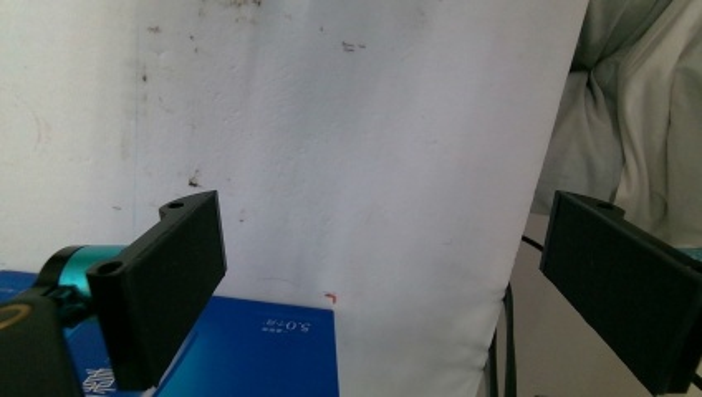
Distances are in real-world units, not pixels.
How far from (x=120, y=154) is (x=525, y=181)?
0.298m

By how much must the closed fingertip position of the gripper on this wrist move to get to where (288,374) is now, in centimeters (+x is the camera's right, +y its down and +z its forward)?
(-4.6, 9.7, 9.8)

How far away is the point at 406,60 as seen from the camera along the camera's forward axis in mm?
250

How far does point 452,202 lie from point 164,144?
214 millimetres

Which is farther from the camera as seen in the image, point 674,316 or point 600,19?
point 600,19

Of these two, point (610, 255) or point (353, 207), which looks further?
point (353, 207)

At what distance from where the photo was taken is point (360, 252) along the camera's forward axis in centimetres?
28.0

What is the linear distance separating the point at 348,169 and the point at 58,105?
198 millimetres

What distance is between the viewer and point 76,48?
0.751 ft

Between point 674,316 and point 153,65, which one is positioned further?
point 153,65

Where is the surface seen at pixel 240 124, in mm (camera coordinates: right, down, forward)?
(-77, -51, 250)

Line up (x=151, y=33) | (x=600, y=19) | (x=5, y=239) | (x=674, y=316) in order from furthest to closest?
(x=600, y=19)
(x=5, y=239)
(x=151, y=33)
(x=674, y=316)

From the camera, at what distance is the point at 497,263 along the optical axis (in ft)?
0.964

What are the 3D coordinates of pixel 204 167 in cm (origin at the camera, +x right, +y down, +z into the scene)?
(-10.4, -2.2, 25.4)

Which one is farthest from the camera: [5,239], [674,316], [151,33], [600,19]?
[600,19]

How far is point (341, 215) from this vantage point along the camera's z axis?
27.2 cm

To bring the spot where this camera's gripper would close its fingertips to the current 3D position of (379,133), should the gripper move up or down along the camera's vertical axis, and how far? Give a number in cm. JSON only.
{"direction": "up", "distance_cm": 5.5}

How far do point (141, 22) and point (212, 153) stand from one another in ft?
0.304

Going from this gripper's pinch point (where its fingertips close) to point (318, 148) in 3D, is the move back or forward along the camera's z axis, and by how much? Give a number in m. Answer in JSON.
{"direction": "forward", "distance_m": 0.145}

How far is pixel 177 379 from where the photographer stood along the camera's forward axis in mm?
192

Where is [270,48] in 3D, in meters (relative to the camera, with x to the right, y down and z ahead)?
(-0.054, -0.100, 0.240)

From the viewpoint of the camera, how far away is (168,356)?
72 millimetres

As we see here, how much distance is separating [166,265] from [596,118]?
45.2 cm

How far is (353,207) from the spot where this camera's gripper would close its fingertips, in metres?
0.158

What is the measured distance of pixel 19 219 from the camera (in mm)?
250

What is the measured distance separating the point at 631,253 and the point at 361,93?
205 mm

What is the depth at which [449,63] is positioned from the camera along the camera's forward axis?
25.3 centimetres
